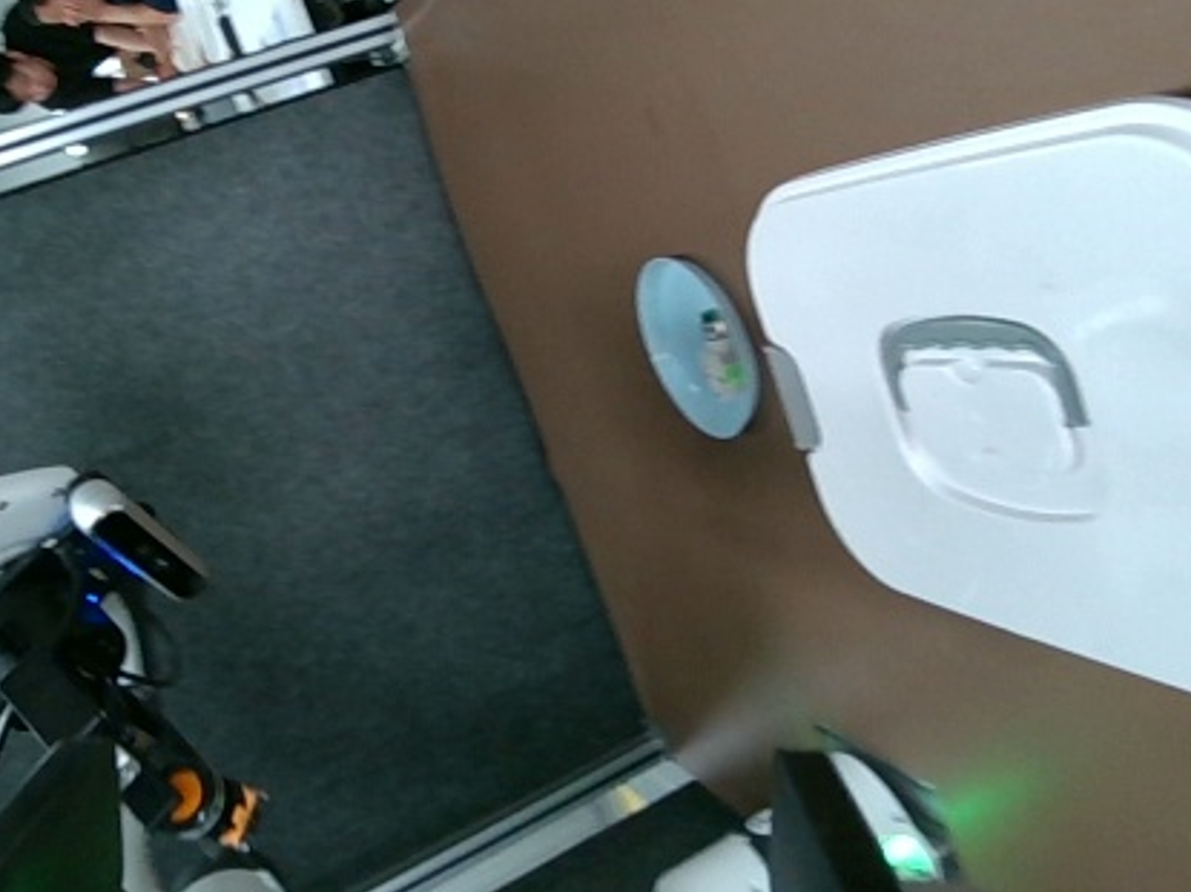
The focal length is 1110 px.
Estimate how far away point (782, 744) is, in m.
1.281
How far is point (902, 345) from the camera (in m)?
0.528
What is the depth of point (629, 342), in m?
1.241
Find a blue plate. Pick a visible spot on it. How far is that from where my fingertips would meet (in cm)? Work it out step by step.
Where the fingertips would meet: pixel (456, 773), depth ≈ 16.4 cm
Blue plate: pixel (698, 342), depth ≈ 104.1 cm
Forward = object depth − fingertip depth = 104.1 − 16.4 = 87.7 cm
Right of the fingertips ≈ 16.9 cm
Down from the fingertips ≈ -8.5 cm
Total distance = √(forward² + right² + down²) = √(87.7² + 16.9² + (-8.5)²) = 89.7 cm
